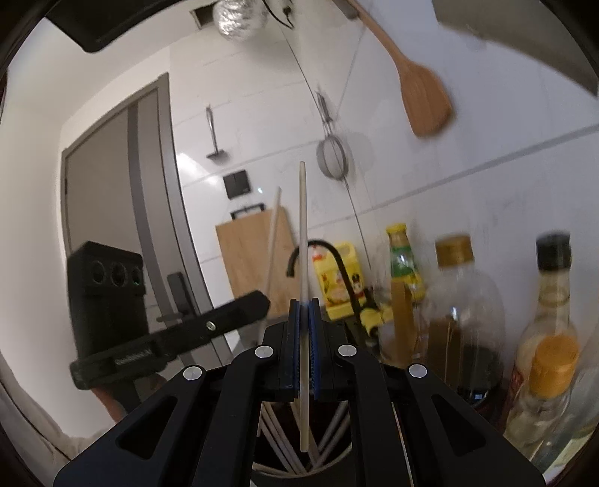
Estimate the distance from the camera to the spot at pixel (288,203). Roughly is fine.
about 790mm
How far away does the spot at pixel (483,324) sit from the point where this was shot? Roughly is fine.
about 134mm
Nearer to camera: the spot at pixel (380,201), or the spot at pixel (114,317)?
the spot at pixel (114,317)
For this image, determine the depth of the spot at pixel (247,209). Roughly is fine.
about 787mm
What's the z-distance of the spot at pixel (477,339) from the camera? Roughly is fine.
about 135mm
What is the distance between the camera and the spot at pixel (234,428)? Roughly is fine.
about 46mm
